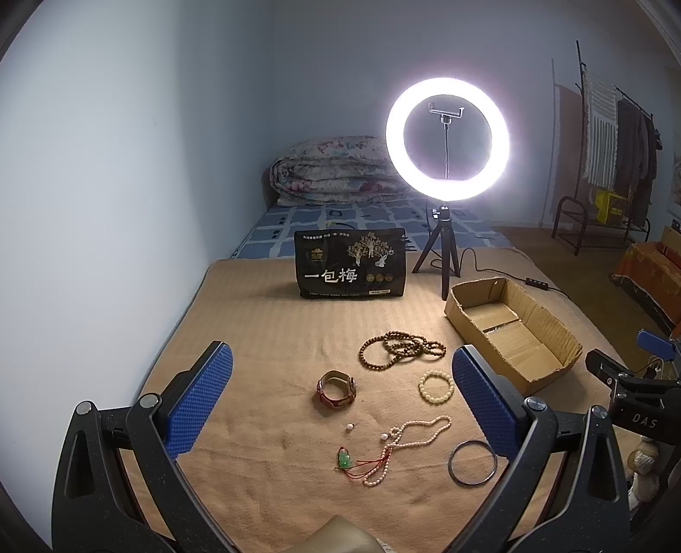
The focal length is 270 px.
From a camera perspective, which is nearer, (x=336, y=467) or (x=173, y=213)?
(x=336, y=467)

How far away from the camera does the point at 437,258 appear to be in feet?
2.348

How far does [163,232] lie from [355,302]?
0.452 meters

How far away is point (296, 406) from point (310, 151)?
1.120 metres

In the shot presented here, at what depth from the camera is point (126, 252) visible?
363 millimetres

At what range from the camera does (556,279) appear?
118.7 centimetres

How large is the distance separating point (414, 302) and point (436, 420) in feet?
0.956

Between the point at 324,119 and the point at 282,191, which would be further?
the point at 324,119

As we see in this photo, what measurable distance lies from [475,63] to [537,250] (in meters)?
1.404

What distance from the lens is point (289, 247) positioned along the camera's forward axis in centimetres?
86.1

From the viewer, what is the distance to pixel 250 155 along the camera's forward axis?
102.2cm

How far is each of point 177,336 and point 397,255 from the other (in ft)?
1.625

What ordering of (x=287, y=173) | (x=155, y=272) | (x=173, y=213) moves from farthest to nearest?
(x=287, y=173) → (x=173, y=213) → (x=155, y=272)

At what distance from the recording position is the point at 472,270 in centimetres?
67.7

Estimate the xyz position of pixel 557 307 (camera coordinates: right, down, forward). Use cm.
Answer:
(53.4, 8.0, 49.3)

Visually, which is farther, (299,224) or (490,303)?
(299,224)

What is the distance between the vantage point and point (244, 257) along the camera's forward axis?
2.695 ft

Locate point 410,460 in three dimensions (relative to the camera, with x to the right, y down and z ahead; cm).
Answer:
(8.9, 23.6, 27.3)

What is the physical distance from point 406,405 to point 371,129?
5.289 ft

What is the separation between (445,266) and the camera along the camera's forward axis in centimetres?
57.0

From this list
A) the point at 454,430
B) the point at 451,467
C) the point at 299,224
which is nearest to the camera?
the point at 451,467

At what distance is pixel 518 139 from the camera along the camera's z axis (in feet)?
4.959

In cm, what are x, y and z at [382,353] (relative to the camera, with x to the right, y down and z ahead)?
(7.3, 13.3, 44.6)
